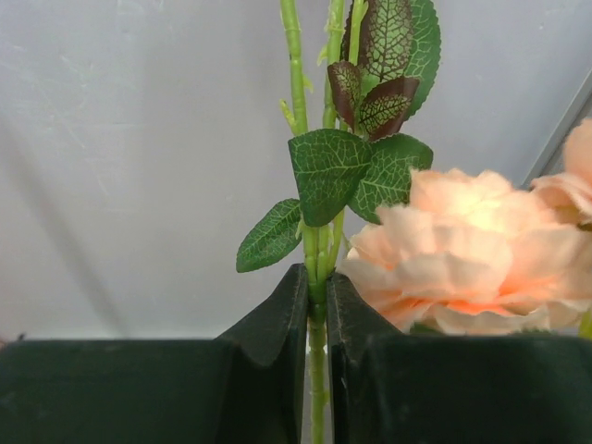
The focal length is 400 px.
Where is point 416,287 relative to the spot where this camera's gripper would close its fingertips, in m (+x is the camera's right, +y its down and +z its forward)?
(0.026, -0.002, -0.041)

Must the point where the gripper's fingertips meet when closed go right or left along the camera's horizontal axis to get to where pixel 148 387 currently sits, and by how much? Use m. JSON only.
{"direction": "left", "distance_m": 0.019}

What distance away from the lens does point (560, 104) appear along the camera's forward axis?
0.976 ft

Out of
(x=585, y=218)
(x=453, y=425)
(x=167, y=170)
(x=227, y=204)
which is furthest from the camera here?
(x=227, y=204)

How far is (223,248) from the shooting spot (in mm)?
405

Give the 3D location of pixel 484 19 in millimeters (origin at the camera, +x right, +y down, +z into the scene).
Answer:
(123, -132, 252)

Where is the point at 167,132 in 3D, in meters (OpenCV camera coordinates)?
(-0.096, -0.067, 0.309)

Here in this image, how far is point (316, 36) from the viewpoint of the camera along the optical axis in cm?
25.8

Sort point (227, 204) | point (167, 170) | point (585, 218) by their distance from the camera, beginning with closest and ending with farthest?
1. point (585, 218)
2. point (167, 170)
3. point (227, 204)

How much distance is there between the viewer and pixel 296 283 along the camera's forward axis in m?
0.12

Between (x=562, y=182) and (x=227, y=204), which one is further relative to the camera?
(x=227, y=204)

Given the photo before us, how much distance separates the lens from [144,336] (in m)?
0.52

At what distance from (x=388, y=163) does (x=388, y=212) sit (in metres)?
0.02

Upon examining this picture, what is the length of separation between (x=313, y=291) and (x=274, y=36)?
200mm

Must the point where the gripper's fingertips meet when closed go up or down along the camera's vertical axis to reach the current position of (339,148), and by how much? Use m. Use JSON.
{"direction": "up", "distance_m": 0.042}

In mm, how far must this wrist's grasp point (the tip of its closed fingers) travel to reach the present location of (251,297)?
329

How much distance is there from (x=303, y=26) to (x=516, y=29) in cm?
14.2

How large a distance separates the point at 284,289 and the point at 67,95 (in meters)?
0.26

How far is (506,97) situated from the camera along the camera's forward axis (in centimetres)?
29.2

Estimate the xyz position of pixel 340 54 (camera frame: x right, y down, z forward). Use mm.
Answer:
(14, -53, 125)

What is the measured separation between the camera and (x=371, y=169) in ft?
0.41

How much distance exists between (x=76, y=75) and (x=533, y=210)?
0.944ft

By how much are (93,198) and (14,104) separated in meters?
0.09

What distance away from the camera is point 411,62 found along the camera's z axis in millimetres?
121

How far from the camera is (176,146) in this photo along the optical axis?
0.32 meters

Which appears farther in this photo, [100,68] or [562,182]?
[100,68]

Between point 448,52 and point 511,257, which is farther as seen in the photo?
point 448,52
